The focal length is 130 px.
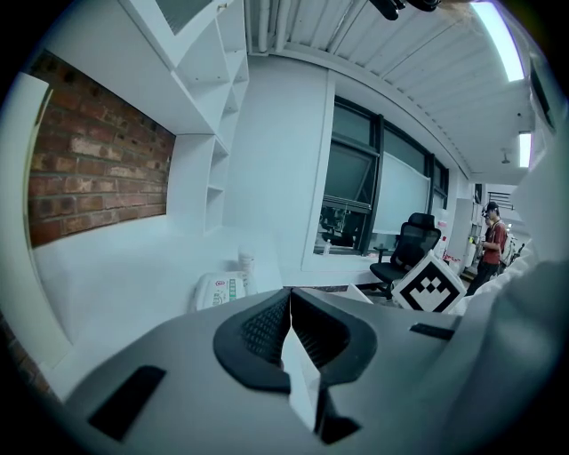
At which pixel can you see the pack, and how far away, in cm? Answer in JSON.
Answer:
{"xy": [223, 289], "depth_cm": 20.6}

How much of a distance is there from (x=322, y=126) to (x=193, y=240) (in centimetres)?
142.0

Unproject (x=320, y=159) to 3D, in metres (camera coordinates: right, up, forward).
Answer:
(0.324, 0.639, 1.179)

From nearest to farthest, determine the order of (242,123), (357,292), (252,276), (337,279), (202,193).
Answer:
(252,276) → (357,292) → (202,193) → (242,123) → (337,279)

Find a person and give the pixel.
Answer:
(491,244)

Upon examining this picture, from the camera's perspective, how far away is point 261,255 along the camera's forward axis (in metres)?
0.50

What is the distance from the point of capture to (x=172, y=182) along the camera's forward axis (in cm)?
52.2

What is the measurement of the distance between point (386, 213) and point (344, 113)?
1540 mm

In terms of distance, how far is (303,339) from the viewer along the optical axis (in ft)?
0.29

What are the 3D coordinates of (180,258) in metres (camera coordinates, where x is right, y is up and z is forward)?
(-0.343, -0.102, 0.363)

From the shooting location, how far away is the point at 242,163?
106.1cm

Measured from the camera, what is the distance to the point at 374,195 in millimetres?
1590

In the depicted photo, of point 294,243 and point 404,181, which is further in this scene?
point 404,181

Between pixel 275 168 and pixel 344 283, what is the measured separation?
1.48 m

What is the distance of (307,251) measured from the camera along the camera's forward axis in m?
1.34

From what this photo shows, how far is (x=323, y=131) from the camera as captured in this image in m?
1.13

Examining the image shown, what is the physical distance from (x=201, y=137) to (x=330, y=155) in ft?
4.64

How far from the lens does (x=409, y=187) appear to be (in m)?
1.72

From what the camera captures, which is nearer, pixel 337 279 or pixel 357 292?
pixel 357 292
